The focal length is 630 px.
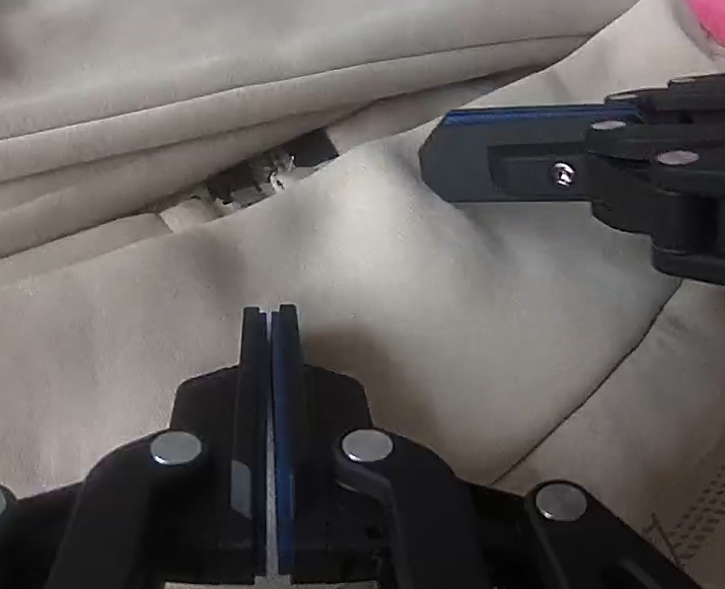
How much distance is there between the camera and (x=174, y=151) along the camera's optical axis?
5.79 inches

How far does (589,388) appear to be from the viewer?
15.0 cm

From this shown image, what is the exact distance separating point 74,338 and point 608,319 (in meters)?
0.132

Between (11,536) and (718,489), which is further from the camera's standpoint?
(718,489)

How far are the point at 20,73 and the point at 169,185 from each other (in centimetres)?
5.5

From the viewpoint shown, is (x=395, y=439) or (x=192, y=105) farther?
(x=192, y=105)

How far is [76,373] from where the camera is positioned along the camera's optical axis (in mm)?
115

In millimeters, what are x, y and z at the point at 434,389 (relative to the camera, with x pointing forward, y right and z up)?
(138, 16, -21)

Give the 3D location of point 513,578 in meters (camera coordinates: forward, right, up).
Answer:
(0.075, 0.021, -0.038)

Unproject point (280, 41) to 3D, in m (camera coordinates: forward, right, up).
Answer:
(0.171, -0.023, 0.074)

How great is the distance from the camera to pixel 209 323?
128 millimetres

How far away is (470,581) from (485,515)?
0.019 m

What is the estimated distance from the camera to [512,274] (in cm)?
15.7

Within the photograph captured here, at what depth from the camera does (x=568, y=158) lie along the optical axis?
0.125 m

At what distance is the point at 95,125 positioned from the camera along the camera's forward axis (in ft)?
0.444

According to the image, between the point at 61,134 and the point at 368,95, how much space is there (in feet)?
0.287

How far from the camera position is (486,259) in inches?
6.15

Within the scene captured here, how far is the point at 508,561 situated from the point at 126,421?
77 mm

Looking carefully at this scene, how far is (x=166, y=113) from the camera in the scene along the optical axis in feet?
0.469

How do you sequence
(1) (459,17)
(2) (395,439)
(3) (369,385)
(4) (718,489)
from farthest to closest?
(1) (459,17) > (4) (718,489) > (3) (369,385) > (2) (395,439)

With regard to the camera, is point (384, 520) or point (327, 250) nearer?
point (384, 520)

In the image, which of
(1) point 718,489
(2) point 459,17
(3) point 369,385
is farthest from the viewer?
(2) point 459,17

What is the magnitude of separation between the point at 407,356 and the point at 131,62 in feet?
0.357
